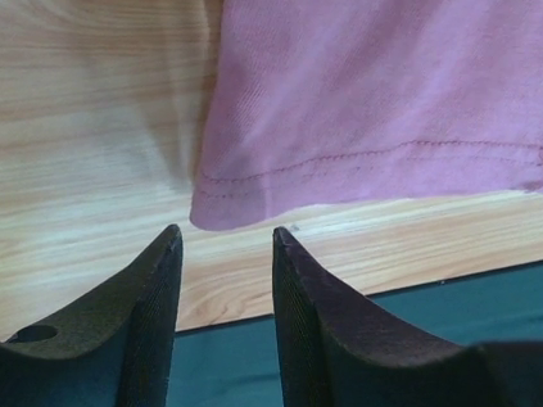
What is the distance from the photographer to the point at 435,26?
13.0 centimetres

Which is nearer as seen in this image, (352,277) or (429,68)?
(429,68)

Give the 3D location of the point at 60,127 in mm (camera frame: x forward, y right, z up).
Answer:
(129, -57, 20)

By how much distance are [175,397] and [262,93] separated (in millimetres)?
195

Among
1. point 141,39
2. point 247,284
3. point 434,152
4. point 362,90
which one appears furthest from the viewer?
point 247,284

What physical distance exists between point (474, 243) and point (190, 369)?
0.143m

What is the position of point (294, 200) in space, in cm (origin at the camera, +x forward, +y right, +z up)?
(16.1, 0.7, 0.1)

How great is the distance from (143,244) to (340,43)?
9.6cm

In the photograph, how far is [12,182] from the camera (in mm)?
140

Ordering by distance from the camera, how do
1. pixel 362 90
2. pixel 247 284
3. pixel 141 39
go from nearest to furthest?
pixel 141 39 < pixel 362 90 < pixel 247 284

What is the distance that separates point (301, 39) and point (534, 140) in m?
0.098

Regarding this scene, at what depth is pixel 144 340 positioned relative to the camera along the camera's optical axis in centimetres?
8.2

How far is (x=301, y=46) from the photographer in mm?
123

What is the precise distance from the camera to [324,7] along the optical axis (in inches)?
4.67

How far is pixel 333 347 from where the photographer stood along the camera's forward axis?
0.229ft

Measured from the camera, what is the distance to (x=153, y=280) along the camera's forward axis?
0.331ft

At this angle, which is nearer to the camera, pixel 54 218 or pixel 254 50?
pixel 254 50

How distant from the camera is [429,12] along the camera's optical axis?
127mm

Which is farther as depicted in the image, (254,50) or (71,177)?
(71,177)

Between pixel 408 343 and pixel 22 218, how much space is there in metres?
0.126

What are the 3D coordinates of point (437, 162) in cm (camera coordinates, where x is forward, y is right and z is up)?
(16.7, 5.4, 1.3)

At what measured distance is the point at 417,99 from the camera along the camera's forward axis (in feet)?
0.472

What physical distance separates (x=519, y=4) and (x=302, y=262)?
0.292ft
